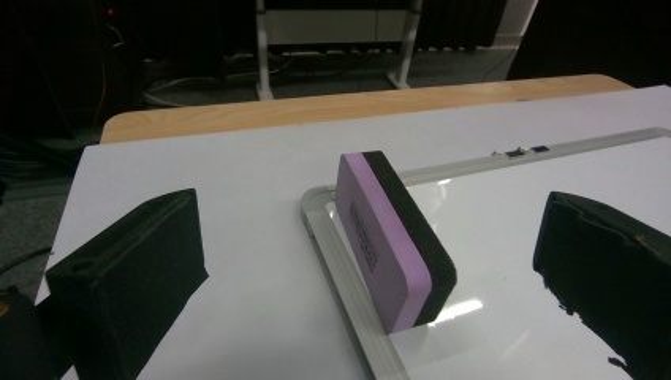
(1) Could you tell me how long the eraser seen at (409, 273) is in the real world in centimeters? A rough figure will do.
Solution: About 11 centimeters
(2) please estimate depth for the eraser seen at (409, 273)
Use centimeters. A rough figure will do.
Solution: About 16 centimeters
